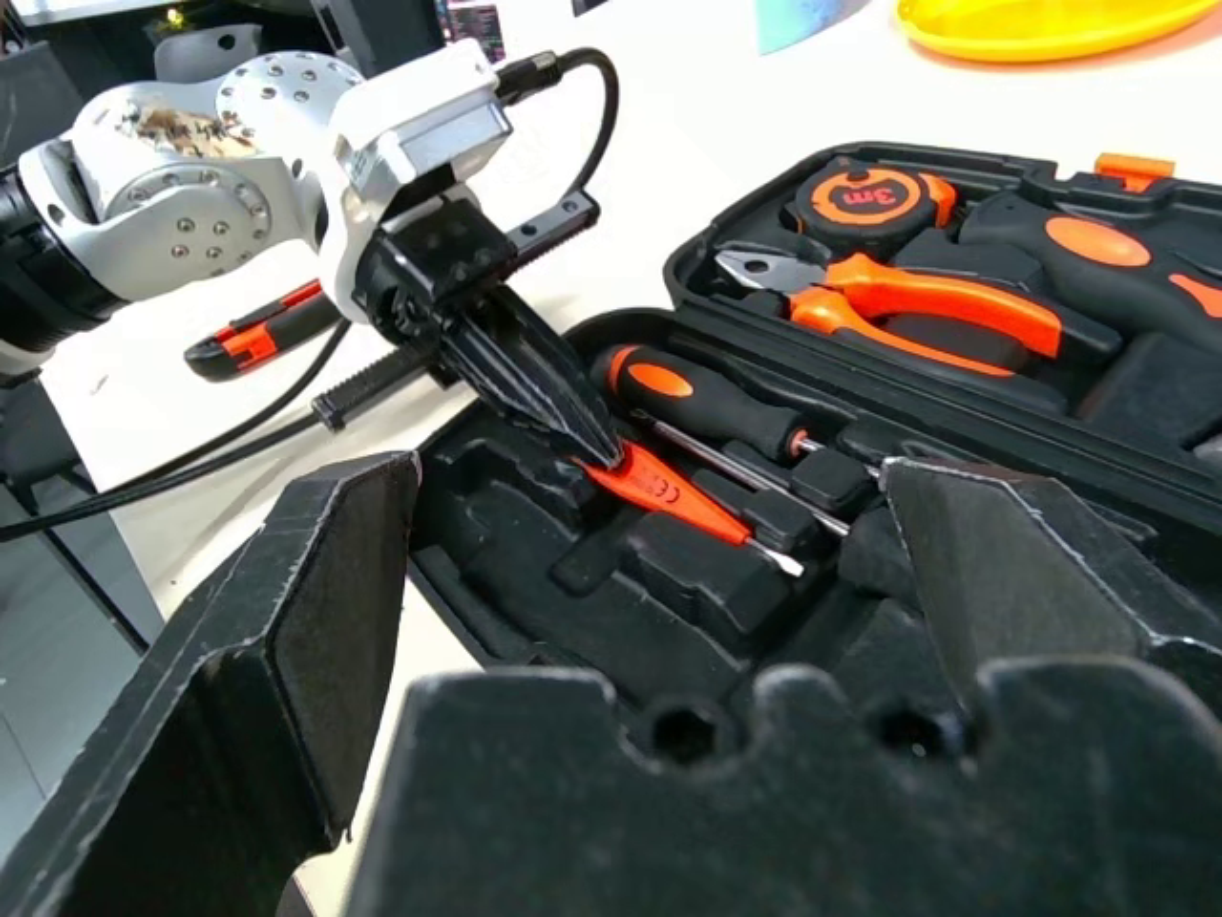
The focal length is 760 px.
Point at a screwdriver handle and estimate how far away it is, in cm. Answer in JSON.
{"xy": [659, 383], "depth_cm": 26.5}
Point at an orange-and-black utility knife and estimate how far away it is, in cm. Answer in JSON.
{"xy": [298, 316], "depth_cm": 31.9}
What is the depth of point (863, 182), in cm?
33.2
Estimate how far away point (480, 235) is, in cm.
24.8
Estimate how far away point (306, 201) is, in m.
0.264
